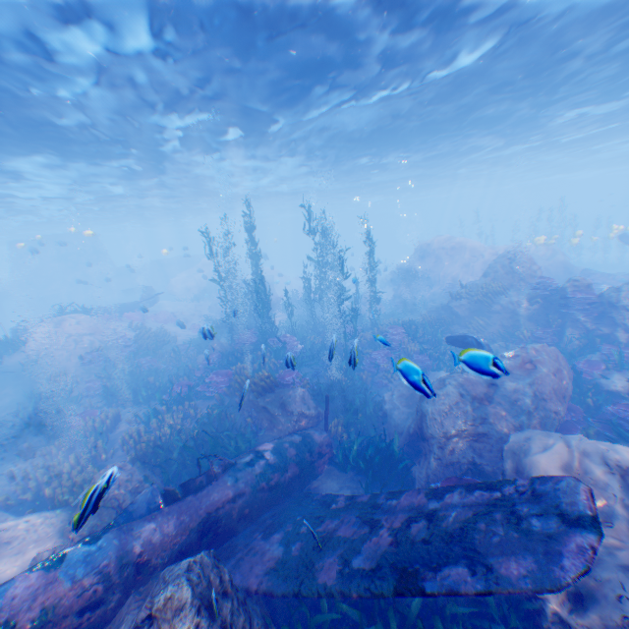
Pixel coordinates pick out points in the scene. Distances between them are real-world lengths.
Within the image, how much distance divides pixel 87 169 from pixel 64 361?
42.7 feet

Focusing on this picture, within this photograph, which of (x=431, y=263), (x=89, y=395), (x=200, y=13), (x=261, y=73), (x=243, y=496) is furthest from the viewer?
(x=431, y=263)

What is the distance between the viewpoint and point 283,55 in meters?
11.1

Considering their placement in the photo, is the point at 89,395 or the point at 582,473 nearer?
the point at 582,473

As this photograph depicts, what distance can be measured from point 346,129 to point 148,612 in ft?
71.0

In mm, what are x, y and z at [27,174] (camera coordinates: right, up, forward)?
(-18767, 9143, 20531)

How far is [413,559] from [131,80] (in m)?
16.1

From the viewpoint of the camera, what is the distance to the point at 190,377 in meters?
16.6

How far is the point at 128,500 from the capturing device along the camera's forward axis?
7.12 m

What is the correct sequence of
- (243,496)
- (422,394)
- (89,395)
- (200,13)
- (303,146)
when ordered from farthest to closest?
(303,146) > (89,395) > (200,13) > (243,496) > (422,394)

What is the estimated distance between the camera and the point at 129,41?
9.52 metres

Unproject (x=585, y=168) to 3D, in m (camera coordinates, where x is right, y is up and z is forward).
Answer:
(40.46, 21.81, 47.00)

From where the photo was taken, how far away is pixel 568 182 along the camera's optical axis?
63438 mm

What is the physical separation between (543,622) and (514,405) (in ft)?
16.0

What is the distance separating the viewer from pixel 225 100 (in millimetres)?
13828

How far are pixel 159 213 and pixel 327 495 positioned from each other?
45.5 meters

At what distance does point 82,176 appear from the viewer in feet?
73.2

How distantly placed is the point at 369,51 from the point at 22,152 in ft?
61.0

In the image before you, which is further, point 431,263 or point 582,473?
point 431,263

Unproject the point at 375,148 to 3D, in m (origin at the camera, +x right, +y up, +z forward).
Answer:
(4.68, 12.61, 23.95)

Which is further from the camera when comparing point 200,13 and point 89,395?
point 89,395

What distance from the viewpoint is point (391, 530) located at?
5141mm

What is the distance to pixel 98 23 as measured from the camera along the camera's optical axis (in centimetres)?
866
